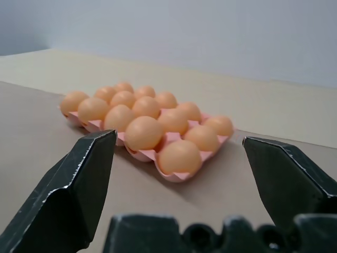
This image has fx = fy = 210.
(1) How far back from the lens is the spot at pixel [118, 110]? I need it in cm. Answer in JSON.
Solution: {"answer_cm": 26.2}
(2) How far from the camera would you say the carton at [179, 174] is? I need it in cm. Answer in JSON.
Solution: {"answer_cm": 19.9}
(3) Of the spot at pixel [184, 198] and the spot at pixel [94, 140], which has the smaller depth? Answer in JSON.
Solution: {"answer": "spot at pixel [94, 140]"}
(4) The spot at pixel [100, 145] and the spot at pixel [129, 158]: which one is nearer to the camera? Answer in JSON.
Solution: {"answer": "spot at pixel [100, 145]"}
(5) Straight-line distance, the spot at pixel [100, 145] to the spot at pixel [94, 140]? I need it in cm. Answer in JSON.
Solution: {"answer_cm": 0.3}
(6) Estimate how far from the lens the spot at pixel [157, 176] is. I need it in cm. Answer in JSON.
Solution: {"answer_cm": 23.1}
